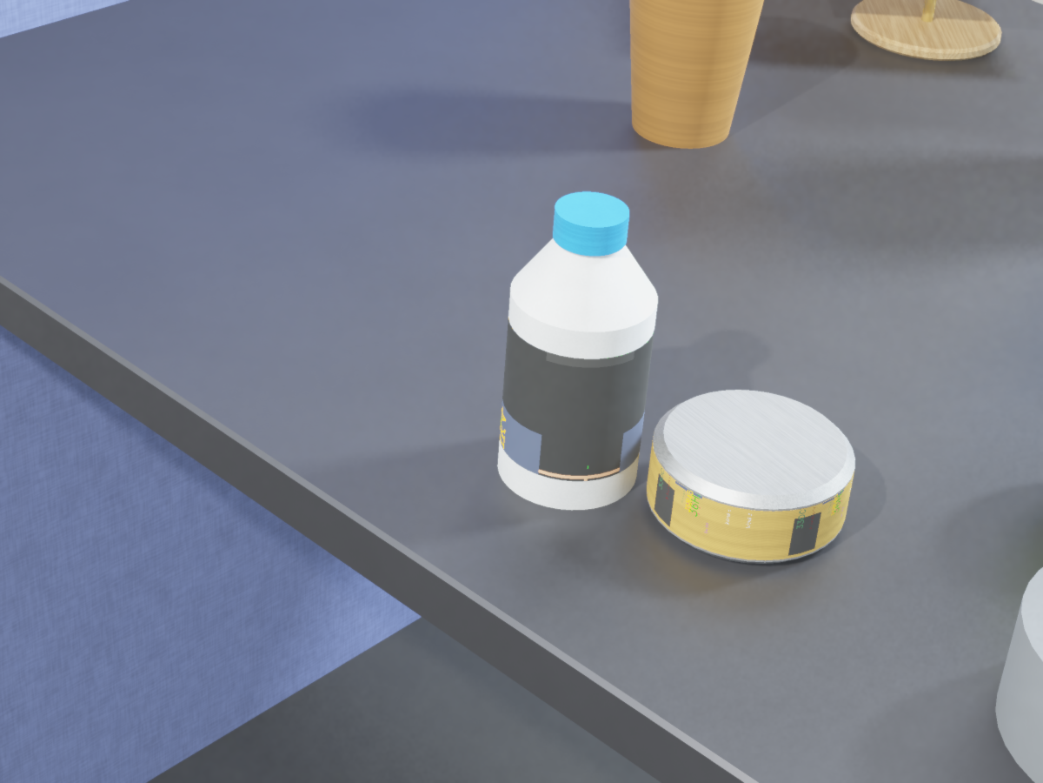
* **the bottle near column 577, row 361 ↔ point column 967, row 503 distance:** 8 inches
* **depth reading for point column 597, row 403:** 32 inches
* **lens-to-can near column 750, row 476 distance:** 32 inches
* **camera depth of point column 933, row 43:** 50 inches
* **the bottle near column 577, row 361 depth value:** 31 inches
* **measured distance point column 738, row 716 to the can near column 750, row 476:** 4 inches
